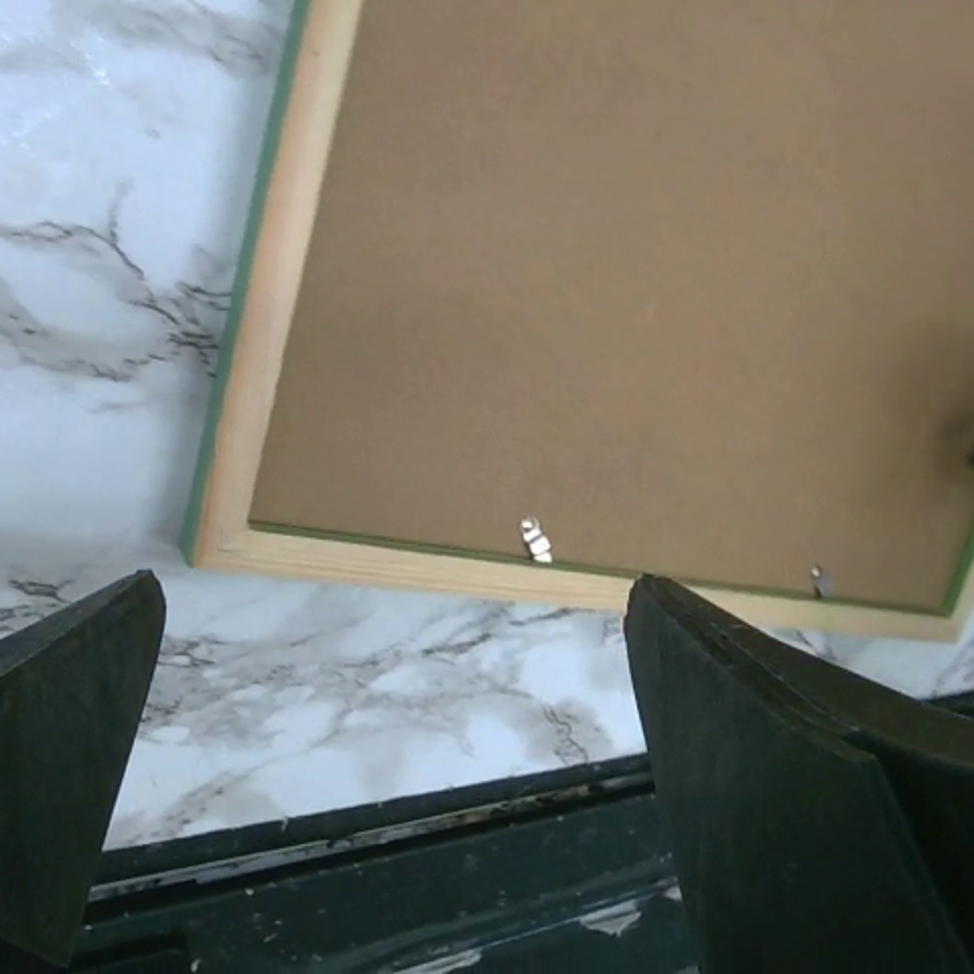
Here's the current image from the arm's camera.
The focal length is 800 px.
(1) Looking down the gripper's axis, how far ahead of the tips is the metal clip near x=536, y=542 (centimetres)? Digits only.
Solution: 10.7
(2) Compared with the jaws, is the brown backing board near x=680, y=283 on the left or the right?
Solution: right
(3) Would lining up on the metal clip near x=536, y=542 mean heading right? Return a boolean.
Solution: true
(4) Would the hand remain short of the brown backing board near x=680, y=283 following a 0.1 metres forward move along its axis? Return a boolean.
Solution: true
